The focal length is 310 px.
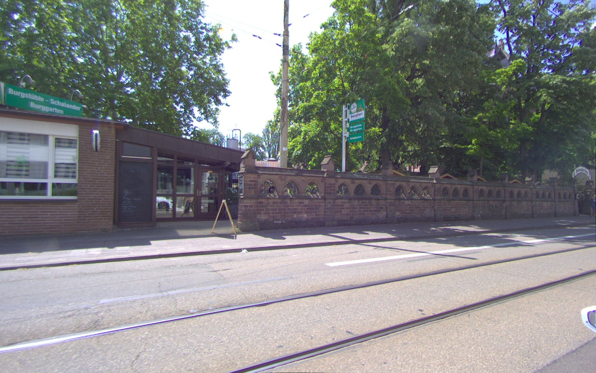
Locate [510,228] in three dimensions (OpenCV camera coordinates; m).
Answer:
(10.46, 1.88, 15.21)

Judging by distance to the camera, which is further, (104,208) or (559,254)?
(104,208)

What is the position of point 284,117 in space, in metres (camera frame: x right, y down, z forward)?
(-0.65, -2.79, 12.52)

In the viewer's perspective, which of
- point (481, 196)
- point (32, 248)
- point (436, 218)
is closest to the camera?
point (32, 248)

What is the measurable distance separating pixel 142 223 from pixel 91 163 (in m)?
2.43

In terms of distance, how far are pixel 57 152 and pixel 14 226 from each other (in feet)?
7.65

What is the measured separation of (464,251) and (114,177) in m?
10.9

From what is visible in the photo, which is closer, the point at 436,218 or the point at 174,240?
the point at 174,240

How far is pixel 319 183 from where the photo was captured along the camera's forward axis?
12.6 metres

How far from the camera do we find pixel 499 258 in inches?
283

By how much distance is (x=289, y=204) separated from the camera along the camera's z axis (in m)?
11.8

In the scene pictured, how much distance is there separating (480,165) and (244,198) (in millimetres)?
24639

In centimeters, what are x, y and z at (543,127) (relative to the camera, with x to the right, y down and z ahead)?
(1977, -478, 2484)

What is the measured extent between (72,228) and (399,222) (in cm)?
1266

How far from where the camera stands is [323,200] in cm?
1259

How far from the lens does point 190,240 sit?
27.9ft

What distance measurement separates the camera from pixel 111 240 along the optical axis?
8.14 meters

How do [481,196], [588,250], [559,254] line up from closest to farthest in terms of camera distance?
[559,254]
[588,250]
[481,196]

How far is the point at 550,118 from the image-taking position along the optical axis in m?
26.9

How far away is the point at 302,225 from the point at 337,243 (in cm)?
280

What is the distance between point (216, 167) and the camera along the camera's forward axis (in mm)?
12980

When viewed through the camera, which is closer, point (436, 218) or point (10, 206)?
point (10, 206)

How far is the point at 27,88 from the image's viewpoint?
9.32 meters
